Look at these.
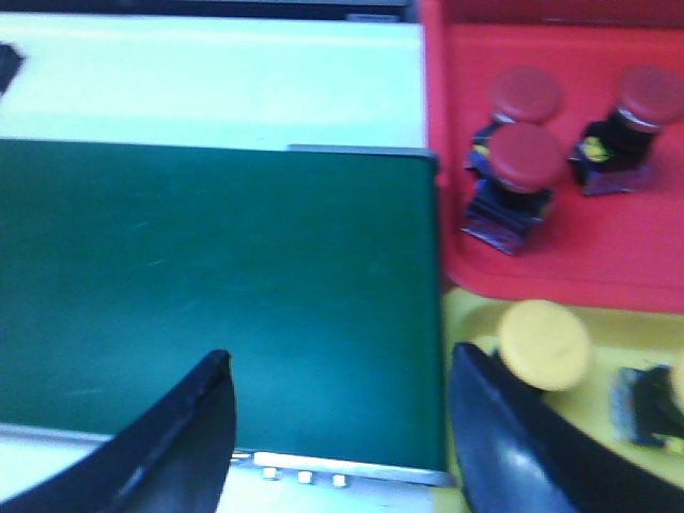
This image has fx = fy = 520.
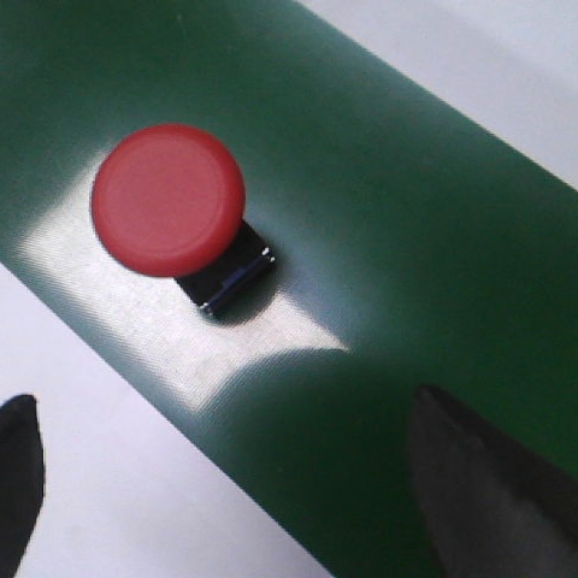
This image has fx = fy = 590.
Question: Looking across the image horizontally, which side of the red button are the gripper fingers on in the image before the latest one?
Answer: left

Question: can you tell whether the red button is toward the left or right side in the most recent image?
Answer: left

